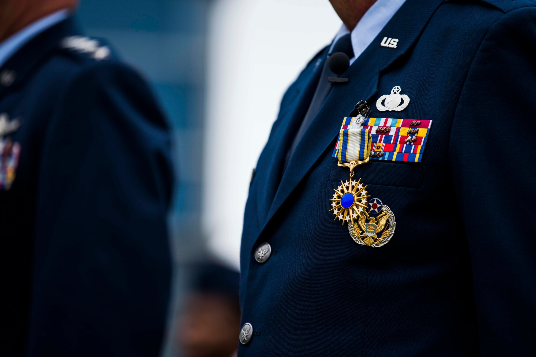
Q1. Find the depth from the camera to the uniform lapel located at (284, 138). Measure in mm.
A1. about 1054mm

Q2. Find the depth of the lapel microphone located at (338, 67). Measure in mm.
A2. about 1011mm

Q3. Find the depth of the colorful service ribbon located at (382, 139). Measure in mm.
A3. about 923mm

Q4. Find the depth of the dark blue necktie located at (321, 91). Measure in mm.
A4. about 1041mm

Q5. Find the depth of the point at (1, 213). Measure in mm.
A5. about 1286mm

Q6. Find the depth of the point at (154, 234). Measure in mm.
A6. about 1319mm

